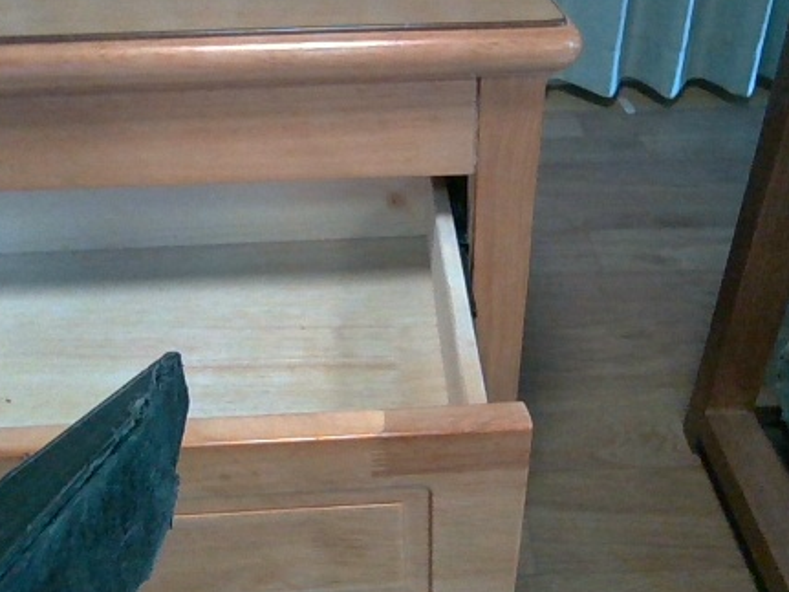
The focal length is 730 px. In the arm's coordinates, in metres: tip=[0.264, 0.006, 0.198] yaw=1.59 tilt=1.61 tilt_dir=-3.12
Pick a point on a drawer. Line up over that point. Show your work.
Drawer: at (352, 473)
Spot straight below the gripper: below the image
Gap right in the image ≈ -0.037 m
Gap up in the image ≈ 0.122 m
Image right, in the arm's axes = (cos(yaw), sin(yaw)) = (cos(1.59), sin(1.59)) = (-0.019, 1.000)
Image up, in the arm's axes = (-sin(yaw), cos(yaw)) = (-1.000, -0.019)
Move = gap right × image right + gap up × image up = -0.037 × (-0.019, 1.000) + 0.122 × (-1.000, -0.019) = (-0.121, -0.039) m
New position = tip + move = (0.264, 0.006) + (-0.121, -0.039) = (0.143, -0.033) m
Distance to move = √((-0.121)² + (-0.039)²) = 0.127 m
Lined up already (within 0.02 m)? 0.127 ≥ 0.02, so no
